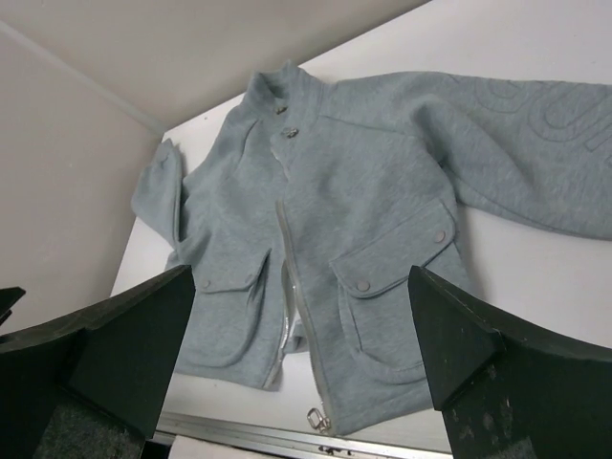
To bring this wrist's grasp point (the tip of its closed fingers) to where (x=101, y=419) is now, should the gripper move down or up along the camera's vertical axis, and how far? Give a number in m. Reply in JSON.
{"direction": "down", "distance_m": 0.026}

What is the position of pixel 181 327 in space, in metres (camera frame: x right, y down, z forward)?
(-0.048, 0.037, 0.136)

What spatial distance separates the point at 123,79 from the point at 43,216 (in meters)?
0.38

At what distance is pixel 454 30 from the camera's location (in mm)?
585

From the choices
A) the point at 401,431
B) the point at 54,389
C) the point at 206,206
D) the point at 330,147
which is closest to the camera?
the point at 54,389

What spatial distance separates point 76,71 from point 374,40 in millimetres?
734

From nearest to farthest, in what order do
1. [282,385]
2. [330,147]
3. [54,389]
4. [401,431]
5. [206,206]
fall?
[54,389]
[401,431]
[282,385]
[330,147]
[206,206]

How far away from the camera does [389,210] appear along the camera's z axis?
0.49 meters

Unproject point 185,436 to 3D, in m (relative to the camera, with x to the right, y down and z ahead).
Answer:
(-0.194, 0.315, 0.558)

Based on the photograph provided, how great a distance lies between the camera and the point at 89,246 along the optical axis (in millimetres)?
879

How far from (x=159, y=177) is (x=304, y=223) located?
0.56m

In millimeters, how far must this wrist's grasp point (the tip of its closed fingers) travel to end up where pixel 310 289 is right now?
365

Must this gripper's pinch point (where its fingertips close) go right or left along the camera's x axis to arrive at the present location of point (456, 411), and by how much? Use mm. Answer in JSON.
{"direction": "right", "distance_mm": 44}

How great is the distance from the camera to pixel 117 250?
3.052ft

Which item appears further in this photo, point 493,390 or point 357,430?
point 357,430

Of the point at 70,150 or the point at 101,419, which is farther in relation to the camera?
the point at 70,150

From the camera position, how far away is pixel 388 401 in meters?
0.41

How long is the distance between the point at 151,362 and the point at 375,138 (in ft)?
1.62

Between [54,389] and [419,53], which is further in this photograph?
[419,53]

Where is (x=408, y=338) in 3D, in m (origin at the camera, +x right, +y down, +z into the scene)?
(0.107, 0.126, 0.424)

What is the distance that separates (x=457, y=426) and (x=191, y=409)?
0.58 meters

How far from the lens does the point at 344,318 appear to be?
1.554ft

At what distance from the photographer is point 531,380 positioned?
6.5cm

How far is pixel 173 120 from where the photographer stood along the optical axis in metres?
1.07

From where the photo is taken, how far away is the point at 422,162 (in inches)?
18.25

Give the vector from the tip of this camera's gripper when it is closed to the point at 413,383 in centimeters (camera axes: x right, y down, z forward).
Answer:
(11.1, 14.7, 24.5)

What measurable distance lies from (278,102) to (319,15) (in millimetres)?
189
